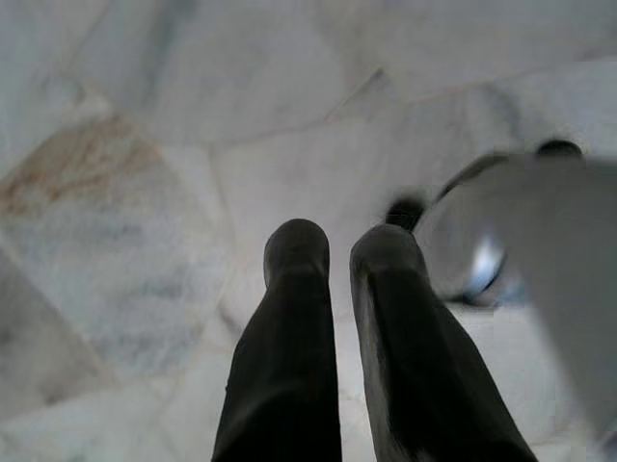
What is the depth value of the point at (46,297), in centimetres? 65.1 cm
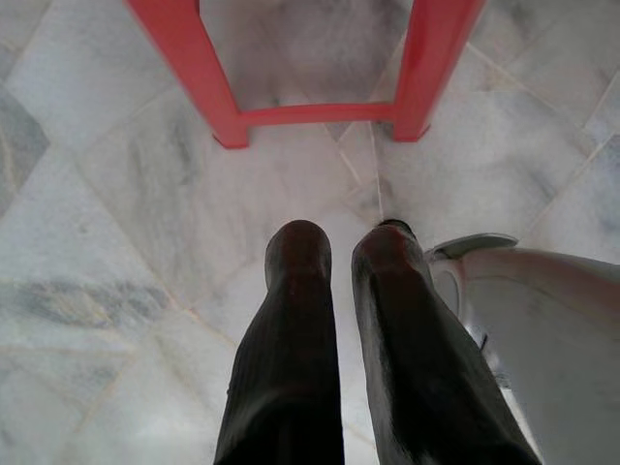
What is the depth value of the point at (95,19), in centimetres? 65.4 cm
